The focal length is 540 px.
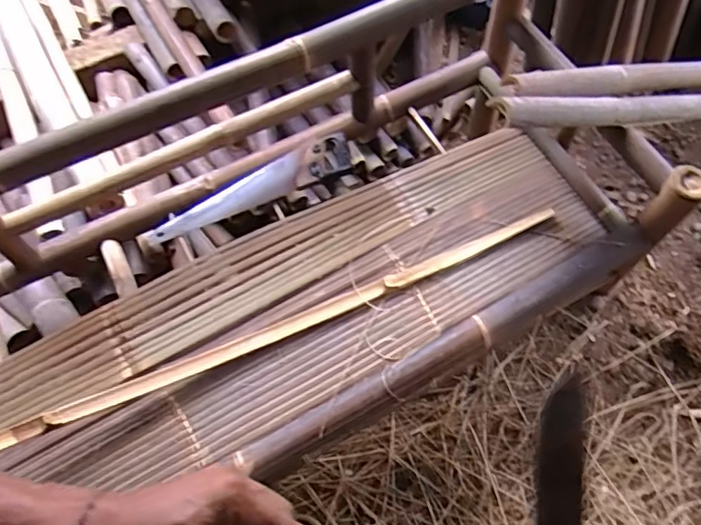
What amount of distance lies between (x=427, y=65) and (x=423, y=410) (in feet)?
3.894

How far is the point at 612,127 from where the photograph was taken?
112.1 cm

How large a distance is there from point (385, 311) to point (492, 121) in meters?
0.824

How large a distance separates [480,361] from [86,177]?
0.993m

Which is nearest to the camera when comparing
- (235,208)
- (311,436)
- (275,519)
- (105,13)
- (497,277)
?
(275,519)

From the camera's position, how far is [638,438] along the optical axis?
49.19 inches

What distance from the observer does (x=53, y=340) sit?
1.134 m

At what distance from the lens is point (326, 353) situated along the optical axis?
3.548ft

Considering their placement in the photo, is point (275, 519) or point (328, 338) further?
point (328, 338)

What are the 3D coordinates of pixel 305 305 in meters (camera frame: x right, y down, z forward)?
(-0.091, 0.090, 1.117)

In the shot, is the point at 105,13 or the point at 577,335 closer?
the point at 577,335

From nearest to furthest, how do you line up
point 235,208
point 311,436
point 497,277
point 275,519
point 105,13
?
1. point 275,519
2. point 311,436
3. point 497,277
4. point 235,208
5. point 105,13

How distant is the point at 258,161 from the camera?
4.314 ft

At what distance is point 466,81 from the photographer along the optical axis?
1.399 m

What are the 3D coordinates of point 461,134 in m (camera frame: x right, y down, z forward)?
(0.354, -0.405, 1.711)

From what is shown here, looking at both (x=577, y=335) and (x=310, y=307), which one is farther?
(x=577, y=335)

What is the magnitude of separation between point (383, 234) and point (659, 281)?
2.709ft

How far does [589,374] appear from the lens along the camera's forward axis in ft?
4.334

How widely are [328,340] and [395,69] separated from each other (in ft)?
3.718

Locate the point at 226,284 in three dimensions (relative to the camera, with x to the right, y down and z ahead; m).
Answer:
(-0.261, 0.049, 1.175)

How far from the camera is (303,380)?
1.072 meters

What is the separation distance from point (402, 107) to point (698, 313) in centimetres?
96.0

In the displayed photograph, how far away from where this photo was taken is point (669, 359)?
1.327 meters
